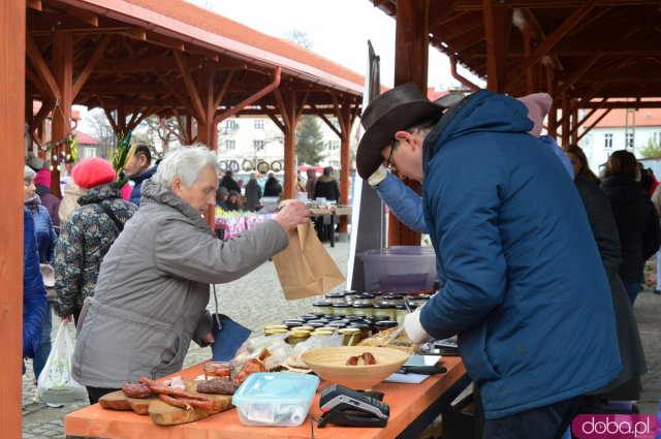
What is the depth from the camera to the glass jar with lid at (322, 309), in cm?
425.4
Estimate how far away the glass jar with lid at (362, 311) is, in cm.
418.0
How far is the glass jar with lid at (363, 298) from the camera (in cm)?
439.5
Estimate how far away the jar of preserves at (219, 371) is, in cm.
291.8
